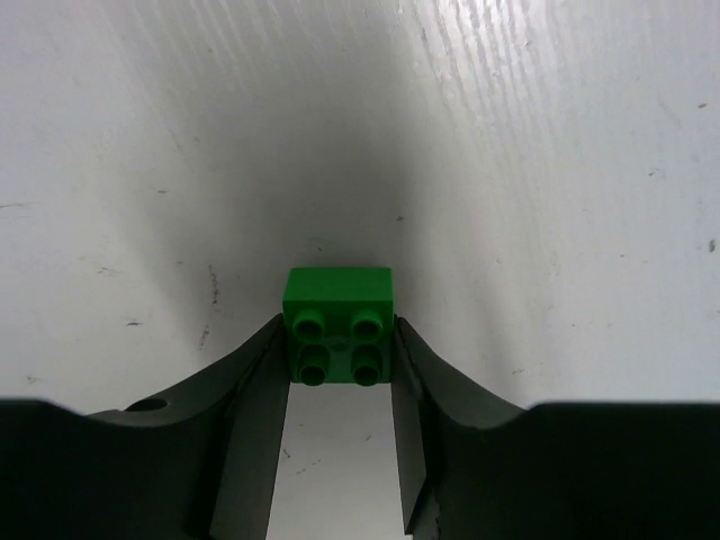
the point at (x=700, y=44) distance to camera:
108 millimeters
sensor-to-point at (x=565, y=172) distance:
125 millimeters
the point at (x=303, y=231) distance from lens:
136 millimeters
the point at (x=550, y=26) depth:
107 millimeters
